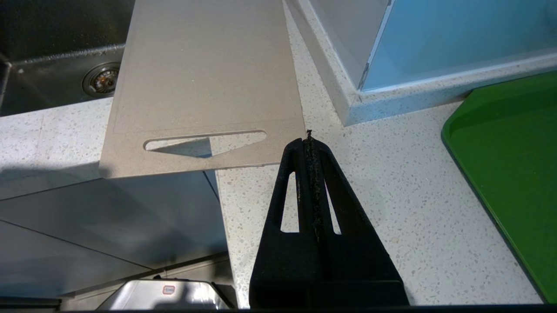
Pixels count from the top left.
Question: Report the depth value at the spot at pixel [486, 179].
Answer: 13.1 inches.

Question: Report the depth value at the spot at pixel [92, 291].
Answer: 41.0 inches.

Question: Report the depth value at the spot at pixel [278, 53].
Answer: 16.6 inches.

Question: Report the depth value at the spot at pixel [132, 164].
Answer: 13.3 inches.

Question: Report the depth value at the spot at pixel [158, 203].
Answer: 20.2 inches.

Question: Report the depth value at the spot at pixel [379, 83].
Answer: 13.0 inches.

